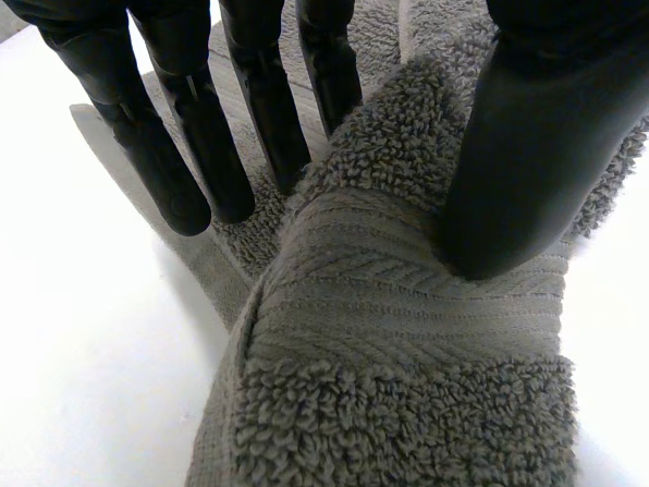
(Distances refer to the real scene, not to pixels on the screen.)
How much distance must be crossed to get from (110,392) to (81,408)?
1.7 centimetres

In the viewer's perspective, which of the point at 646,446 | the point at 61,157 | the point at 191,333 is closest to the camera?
the point at 646,446

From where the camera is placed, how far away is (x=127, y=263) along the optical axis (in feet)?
0.88

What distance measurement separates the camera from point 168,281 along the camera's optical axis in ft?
0.84

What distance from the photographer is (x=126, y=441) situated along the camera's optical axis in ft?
0.69

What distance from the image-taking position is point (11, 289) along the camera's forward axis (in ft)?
0.89

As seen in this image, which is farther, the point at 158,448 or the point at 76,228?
the point at 76,228

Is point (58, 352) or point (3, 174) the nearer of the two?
point (58, 352)

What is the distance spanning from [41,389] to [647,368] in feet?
0.98

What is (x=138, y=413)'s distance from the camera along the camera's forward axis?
218 mm

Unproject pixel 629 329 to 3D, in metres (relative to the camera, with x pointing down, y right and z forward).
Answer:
(0.038, 0.136, 0.190)

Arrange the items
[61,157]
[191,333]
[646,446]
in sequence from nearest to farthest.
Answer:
1. [646,446]
2. [191,333]
3. [61,157]

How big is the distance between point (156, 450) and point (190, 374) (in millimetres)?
39

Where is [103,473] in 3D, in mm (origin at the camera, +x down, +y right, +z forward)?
(112, -108, 204)

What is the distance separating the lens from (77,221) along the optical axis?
0.29 metres

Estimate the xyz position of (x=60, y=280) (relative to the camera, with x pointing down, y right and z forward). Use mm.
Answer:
(24, -169, 269)

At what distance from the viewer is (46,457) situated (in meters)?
0.21

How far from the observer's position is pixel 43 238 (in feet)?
0.95

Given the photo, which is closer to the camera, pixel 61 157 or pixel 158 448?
pixel 158 448

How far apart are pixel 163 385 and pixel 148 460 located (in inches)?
1.42

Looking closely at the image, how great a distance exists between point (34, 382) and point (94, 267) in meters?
0.07

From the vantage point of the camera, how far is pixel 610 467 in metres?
0.17

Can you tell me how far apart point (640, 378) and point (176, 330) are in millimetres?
224
